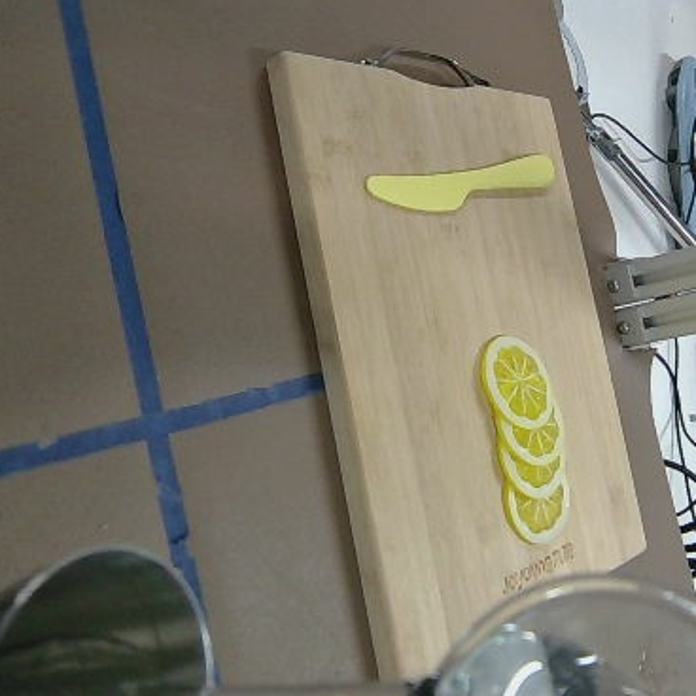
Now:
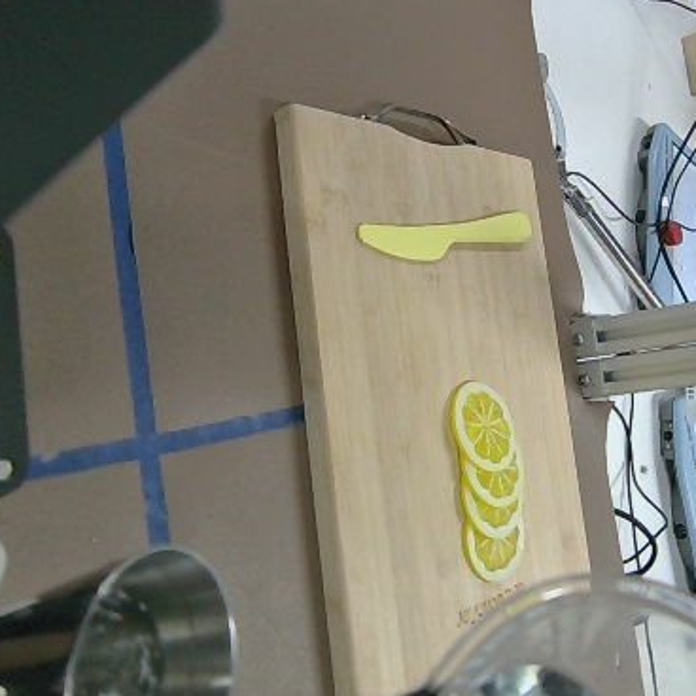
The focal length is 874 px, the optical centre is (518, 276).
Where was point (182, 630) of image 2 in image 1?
[145, 638]
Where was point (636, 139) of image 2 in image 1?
[662, 75]
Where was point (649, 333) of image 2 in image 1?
[688, 274]
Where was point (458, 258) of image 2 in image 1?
[478, 206]
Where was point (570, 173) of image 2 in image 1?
[594, 114]
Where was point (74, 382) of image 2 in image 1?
[68, 363]
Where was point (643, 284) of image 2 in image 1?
[680, 226]
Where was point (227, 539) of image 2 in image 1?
[250, 518]
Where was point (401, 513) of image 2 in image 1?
[435, 478]
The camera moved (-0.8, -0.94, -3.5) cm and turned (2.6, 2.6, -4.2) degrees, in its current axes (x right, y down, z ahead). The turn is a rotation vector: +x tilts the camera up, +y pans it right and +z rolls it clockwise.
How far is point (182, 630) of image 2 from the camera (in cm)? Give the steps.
In image 1: (145, 638)
Lens distortion: small
Without the rotation = (145, 638) rotated by (-2.6, -2.6, 4.2) degrees = (61, 663)
Disparity in x = 61 − 182 = -121 px
Pixels from centre = 61 − 518 = -457 px
Depth = (focal length × move right − pixels from centre × move ahead) / disparity = (874 × (-0.8) − (-457) × (-3.5)) / (-121) = (-699.2 − 1599.5) / (-121) = -2298.7 / (-121) = 19.0 cm
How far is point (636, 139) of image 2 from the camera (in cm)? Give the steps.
In image 1: (662, 75)
Lens distortion: small
Without the rotation = (662, 75) rotated by (-2.6, -2.6, 4.2) degrees = (633, 127)
Disparity in y = 127 − 139 = -12 px
Pixels from centre = 127 − 276 = -149 px
Depth = (focal length × move down − pixels from centre × move ahead) / disparity = (874 × (-0.94) − (-149) × (-3.5)) / (-12) = (-821.56 − 521.5) / (-12) = -1343.06 / (-12) = 111.9 cm
